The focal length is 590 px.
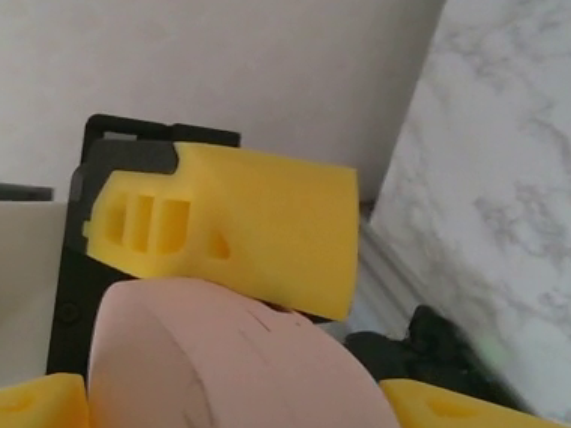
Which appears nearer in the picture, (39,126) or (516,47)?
(516,47)

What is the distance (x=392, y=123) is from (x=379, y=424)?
741 mm

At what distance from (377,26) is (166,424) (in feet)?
2.315

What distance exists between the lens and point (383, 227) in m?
0.738

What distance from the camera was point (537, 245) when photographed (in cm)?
51.6

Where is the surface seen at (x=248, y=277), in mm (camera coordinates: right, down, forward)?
(-6, 9, 91)

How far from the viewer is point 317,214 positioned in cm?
9.8

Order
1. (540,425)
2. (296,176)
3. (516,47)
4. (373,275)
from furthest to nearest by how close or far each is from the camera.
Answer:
(373,275)
(516,47)
(296,176)
(540,425)

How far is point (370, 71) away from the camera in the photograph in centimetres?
74.1

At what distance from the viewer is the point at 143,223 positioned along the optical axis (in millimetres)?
111

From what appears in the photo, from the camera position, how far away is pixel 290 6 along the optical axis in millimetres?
669

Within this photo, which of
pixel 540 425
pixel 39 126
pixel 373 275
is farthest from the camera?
pixel 373 275

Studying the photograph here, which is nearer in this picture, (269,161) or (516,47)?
(269,161)

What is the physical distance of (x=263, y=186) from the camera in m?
0.097

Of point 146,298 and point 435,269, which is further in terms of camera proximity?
point 435,269

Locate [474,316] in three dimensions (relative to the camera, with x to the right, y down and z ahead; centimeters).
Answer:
(17.5, 9.5, 58.0)

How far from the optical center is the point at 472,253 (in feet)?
1.930

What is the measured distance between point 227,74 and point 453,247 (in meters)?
0.312

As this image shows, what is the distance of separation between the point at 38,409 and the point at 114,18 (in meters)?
0.600

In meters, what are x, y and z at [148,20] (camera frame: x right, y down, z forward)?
(-0.149, -0.210, 0.621)

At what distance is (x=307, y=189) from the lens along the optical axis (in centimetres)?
10.0

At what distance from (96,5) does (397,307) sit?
468 millimetres

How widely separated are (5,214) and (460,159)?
53.1 centimetres
